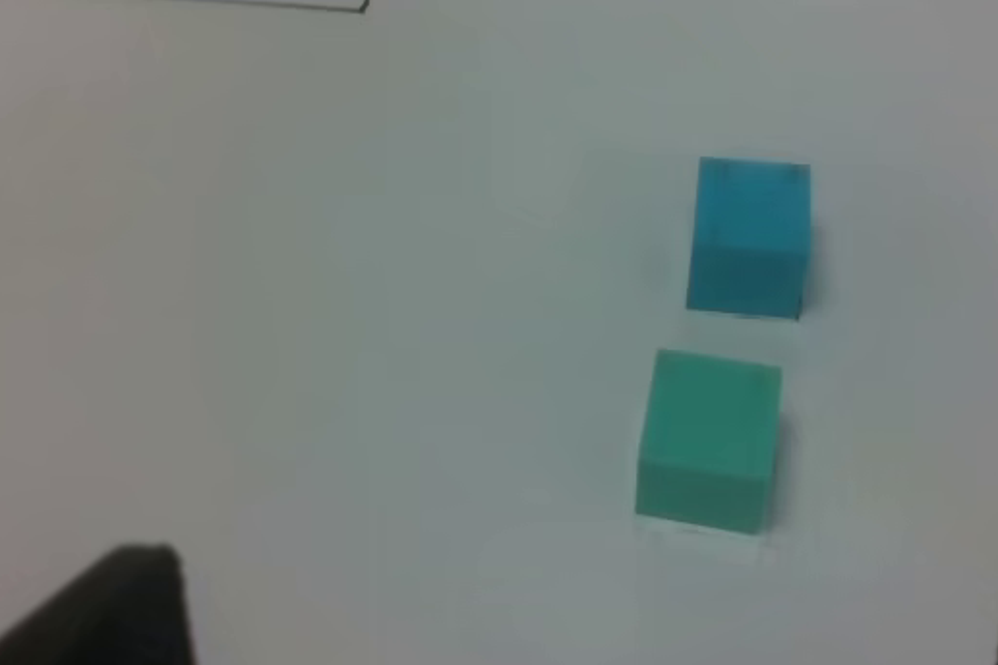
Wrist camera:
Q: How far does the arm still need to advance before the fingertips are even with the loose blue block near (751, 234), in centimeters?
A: 27.8 centimeters
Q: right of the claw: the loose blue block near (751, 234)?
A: Yes
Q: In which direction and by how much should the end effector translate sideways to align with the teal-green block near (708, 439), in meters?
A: Right 0.053 meters
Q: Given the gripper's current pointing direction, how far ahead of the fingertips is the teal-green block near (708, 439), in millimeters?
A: 212 millimeters
